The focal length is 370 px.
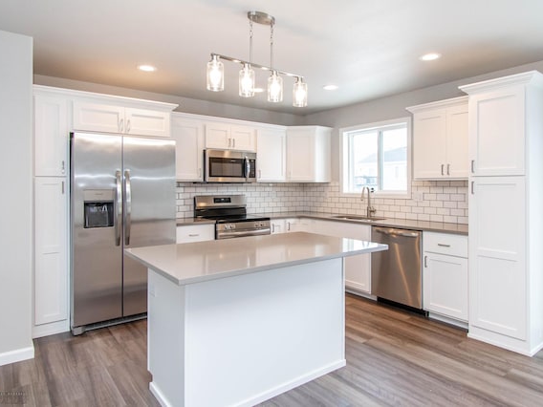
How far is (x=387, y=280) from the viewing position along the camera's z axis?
405 centimetres

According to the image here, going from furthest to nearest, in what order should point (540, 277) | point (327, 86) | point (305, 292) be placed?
point (327, 86) → point (540, 277) → point (305, 292)

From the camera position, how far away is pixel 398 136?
4.66 m

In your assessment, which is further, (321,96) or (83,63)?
(321,96)

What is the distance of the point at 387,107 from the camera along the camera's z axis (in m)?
4.66

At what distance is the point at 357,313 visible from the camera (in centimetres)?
388

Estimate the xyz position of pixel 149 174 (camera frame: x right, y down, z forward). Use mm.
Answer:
(-1219, -292, 3684)

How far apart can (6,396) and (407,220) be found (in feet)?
13.2

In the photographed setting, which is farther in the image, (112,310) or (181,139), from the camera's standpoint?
(181,139)

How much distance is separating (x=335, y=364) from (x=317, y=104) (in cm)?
354

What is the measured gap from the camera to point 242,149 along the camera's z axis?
4882mm

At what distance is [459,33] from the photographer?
271 cm

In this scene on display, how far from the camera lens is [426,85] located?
4132 millimetres

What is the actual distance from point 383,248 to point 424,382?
0.97 m

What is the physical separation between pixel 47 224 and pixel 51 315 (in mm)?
831

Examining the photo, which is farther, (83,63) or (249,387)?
(83,63)

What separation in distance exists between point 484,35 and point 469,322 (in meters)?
2.40

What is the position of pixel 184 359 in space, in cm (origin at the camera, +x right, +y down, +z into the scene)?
(-47, 85, 200)

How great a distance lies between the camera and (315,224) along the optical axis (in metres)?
4.95

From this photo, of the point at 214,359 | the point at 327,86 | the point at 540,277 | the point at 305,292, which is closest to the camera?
the point at 214,359

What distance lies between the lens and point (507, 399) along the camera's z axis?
2.28m

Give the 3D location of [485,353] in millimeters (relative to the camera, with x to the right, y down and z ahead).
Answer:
(1728, 1217, 2930)

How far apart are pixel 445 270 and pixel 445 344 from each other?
28.4 inches
